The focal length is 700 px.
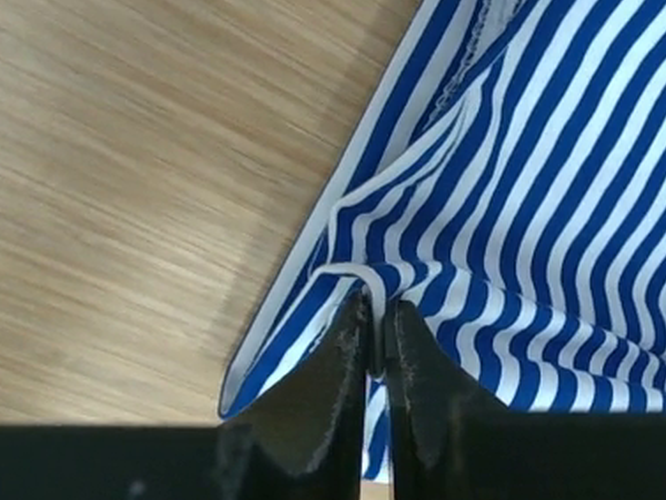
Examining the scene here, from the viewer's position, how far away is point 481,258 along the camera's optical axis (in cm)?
17.7

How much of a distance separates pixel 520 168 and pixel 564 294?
0.133 feet

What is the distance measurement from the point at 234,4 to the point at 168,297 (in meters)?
0.08

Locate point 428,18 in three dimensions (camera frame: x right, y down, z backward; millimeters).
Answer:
(21, -51, -150)

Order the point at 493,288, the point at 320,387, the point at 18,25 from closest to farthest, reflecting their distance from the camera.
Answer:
1. the point at 320,387
2. the point at 18,25
3. the point at 493,288

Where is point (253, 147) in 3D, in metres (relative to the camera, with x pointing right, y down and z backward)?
(-0.019, -0.024, -0.167)

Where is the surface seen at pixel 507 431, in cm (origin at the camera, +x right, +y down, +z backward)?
(0.9, 0.9, -3.4)

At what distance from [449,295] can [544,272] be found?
0.099 ft

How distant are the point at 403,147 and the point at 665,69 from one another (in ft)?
0.22

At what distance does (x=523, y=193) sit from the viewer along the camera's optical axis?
0.17 m

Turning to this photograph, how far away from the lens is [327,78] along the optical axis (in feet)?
0.53

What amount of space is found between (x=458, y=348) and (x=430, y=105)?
61 mm

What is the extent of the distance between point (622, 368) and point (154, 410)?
13.1cm

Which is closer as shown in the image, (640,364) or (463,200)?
(463,200)

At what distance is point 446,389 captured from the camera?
9.0cm

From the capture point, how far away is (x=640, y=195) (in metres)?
0.17

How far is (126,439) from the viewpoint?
3.4 centimetres

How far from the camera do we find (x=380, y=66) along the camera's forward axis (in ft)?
0.52

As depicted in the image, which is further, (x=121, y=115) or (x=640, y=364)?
(x=640, y=364)

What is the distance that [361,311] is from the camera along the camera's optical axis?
138 millimetres

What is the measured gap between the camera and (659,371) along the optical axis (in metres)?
0.19

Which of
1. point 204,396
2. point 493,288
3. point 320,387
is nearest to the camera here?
point 320,387

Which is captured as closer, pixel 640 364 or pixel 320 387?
pixel 320 387
